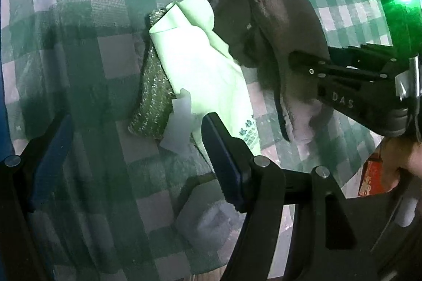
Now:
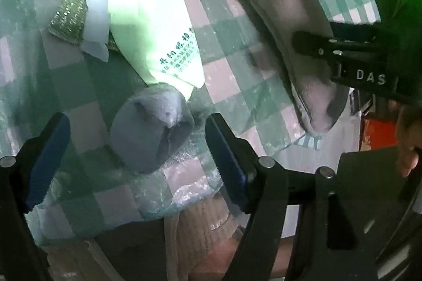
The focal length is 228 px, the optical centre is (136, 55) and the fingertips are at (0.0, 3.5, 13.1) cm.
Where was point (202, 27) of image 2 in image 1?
[260, 117]
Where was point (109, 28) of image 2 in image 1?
[190, 129]
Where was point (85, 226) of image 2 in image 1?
out of view
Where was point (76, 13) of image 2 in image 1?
[157, 113]
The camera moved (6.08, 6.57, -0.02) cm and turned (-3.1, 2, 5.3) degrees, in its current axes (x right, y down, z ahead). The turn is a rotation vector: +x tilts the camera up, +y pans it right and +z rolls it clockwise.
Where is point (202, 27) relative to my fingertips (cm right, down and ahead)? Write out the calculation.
In image 1: (260, 117)
Lens distortion: too large to triangulate
Estimated depth ≈ 20.3 cm
Right of the camera ≈ 6.1 cm
Down from the camera ≈ -2.5 cm
From the fingertips = (right, down, depth) - fingertips = (6.1, -2.5, 20.3) - (0.0, 3.5, 13.1) = (6.1, -6.0, 7.2) cm
Would the fingertips close on that exact spot? no
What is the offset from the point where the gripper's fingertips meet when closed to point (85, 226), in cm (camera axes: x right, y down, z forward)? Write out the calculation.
In image 1: out of view, so can't triangulate
Estimated depth ≈ 14.1 cm
Right of the camera ≈ -4.1 cm
Down from the camera ≈ 13.7 cm
From the fingertips = (right, down, depth) - fingertips = (-4.1, 13.7, 14.1) - (0.0, 3.5, 13.1) = (-4.1, 10.2, 1.0) cm
Would the fingertips close on that exact spot? no
